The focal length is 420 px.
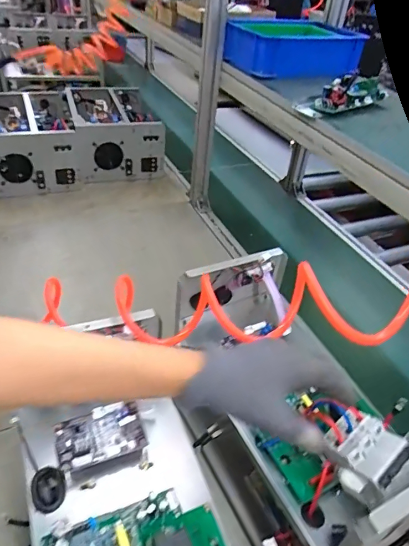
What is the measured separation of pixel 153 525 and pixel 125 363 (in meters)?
0.196

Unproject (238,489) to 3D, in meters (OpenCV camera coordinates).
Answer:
(0.051, 0.330, 0.649)

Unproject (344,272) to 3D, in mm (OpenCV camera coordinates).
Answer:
(421, -1, 1272)

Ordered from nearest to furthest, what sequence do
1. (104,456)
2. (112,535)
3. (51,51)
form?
1. (112,535)
2. (104,456)
3. (51,51)

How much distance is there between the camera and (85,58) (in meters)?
1.220

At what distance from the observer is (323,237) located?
4.167 ft

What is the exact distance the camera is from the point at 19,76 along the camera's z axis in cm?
155.0

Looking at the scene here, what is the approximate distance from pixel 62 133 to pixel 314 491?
107.2 cm

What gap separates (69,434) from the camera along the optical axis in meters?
0.469

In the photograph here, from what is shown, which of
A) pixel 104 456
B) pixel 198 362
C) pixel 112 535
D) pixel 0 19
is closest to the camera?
pixel 198 362

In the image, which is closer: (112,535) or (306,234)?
(112,535)

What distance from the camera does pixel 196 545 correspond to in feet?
1.351

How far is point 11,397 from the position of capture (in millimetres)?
301

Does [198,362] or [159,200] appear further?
[159,200]

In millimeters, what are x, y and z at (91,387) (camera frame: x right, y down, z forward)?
(-85, 86, 319)

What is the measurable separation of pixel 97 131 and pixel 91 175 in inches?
5.27

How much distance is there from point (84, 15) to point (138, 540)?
7.275 feet

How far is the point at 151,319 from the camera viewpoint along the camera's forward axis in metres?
0.518

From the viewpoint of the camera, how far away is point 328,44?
0.979 meters

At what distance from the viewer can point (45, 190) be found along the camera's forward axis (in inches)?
48.69

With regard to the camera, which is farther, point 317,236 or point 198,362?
point 317,236

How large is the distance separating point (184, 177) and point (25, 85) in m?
0.723

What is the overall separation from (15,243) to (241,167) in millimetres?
804
